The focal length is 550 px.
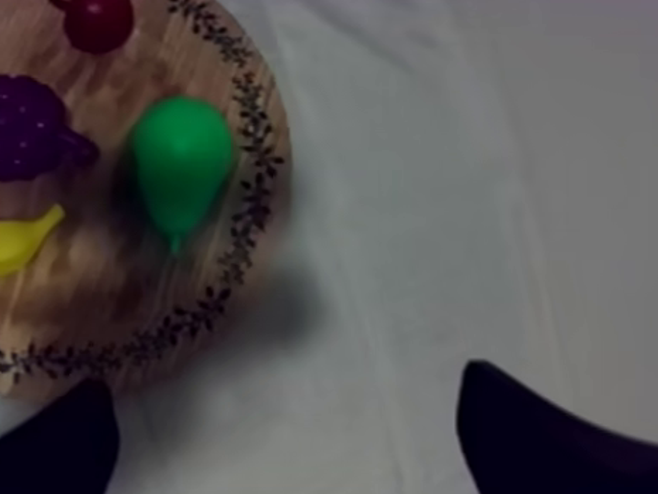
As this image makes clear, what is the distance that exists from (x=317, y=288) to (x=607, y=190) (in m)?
0.238

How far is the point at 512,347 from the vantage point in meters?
0.428

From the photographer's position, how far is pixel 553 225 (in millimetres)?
437

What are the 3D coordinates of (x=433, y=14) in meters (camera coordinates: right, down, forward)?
(0.087, -0.191, 0.420)

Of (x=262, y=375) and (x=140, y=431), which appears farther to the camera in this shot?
(x=262, y=375)

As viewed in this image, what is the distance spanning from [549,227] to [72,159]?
1.207 ft

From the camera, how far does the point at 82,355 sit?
0.963 ft

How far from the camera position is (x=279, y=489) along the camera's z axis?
13.51 inches

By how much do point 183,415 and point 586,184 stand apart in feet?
1.129

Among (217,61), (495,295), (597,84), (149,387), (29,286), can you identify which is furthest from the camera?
(495,295)

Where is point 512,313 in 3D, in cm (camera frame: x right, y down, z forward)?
(15.0, 5.4, 42.9)

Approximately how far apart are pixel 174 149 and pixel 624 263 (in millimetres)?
339

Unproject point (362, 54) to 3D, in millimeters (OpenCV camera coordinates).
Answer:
(26, -143, 391)

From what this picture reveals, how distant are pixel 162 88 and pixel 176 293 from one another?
0.131m

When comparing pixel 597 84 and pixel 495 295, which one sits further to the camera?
pixel 495 295

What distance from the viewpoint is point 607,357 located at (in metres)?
0.415

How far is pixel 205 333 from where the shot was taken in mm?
321

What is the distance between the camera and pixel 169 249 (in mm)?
323

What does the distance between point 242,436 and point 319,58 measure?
264mm

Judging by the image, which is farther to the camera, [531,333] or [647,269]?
[531,333]

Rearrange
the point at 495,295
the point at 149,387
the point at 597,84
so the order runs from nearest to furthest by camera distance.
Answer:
the point at 149,387
the point at 597,84
the point at 495,295

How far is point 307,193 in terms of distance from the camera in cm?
36.6

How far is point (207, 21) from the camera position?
1.118ft
